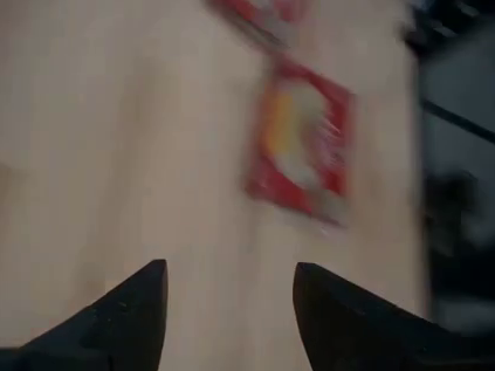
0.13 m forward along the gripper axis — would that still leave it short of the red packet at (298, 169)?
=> yes
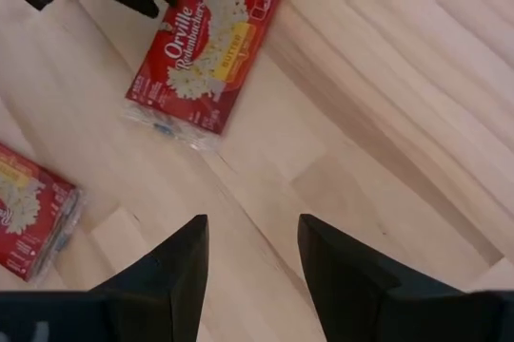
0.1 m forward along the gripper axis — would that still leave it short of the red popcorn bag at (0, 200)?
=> yes
